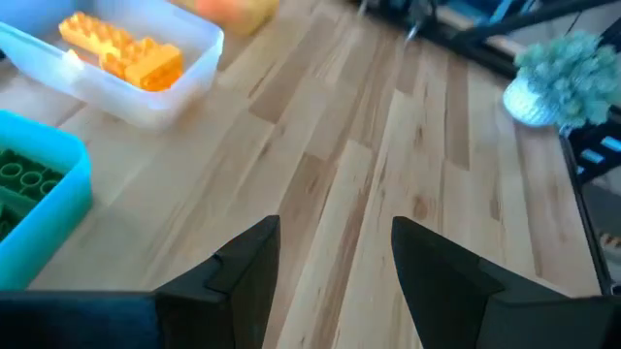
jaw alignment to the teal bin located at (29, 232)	Left: 0.188 meters, down: 0.044 meters.
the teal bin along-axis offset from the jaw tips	0.075 meters.
